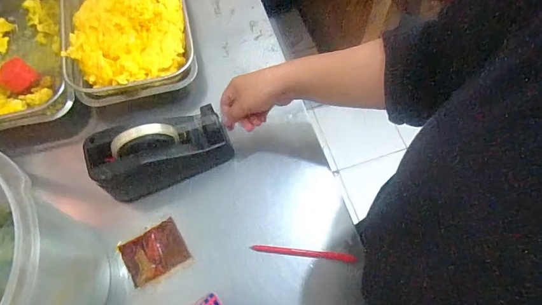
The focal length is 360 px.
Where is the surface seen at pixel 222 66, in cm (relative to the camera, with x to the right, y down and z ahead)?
(-8.9, -15.7, 66.1)

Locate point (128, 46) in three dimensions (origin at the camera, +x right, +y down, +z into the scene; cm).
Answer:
(-24.5, -18.3, 62.4)

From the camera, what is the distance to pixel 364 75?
45.4 cm

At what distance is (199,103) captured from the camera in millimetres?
670

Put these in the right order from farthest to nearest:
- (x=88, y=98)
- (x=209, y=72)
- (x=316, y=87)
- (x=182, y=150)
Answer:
(x=209, y=72) → (x=88, y=98) → (x=182, y=150) → (x=316, y=87)

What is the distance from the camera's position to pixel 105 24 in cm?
62.2

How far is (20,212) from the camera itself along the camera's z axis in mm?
332

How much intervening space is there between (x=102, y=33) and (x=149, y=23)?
83 millimetres

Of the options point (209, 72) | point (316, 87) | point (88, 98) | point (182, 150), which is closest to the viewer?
point (316, 87)

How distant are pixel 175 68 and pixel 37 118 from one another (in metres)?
0.24

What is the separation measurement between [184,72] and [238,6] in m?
0.20

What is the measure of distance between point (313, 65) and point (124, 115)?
371mm

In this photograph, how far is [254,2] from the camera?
699mm

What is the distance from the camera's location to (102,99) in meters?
0.60

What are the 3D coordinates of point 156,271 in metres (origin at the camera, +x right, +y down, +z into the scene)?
(-0.165, 0.170, 0.521)

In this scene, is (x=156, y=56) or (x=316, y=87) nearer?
(x=316, y=87)

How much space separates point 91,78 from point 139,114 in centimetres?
9.7

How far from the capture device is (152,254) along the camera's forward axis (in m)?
0.53

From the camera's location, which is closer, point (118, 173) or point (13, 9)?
point (118, 173)

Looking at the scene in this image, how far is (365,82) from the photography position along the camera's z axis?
45.9 centimetres

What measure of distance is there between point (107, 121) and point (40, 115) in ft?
0.33

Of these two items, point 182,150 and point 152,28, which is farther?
point 152,28

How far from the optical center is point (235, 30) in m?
0.68
